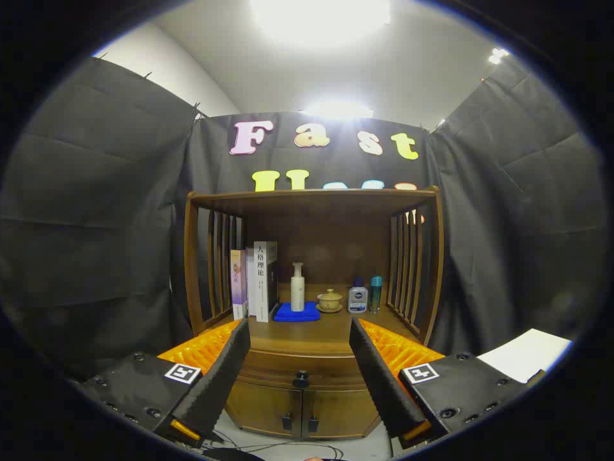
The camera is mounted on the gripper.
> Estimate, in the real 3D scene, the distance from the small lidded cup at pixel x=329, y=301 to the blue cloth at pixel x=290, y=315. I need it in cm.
13.9 cm
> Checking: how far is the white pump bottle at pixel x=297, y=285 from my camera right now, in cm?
64.1 cm
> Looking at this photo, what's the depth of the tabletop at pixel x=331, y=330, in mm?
499 mm
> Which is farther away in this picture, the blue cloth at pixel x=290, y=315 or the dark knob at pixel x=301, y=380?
the blue cloth
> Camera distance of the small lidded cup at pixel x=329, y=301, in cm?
63.2 cm
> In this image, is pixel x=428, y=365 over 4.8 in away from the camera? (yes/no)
no
